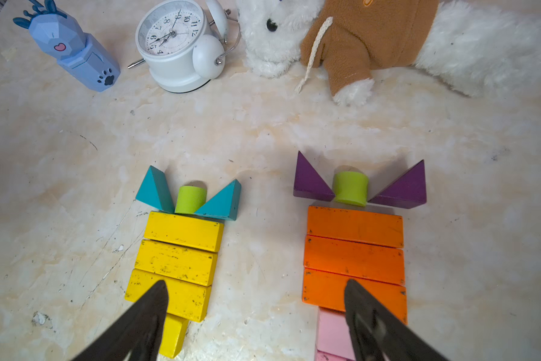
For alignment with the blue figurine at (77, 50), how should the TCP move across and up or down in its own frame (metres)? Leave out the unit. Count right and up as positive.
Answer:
(-0.247, 0.111)
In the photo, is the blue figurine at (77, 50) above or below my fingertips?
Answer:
above
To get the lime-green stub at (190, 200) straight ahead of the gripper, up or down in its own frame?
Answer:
down
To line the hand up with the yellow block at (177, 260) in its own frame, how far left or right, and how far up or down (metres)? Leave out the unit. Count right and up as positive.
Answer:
(-0.084, -0.087)
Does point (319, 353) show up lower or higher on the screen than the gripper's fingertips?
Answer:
lower
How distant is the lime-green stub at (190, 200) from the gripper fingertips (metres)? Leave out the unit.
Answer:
0.165
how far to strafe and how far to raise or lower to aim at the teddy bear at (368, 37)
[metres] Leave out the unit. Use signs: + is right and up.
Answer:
(0.121, 0.116)
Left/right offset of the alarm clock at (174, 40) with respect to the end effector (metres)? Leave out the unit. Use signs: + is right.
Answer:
-0.109
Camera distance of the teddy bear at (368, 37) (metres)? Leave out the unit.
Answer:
0.215
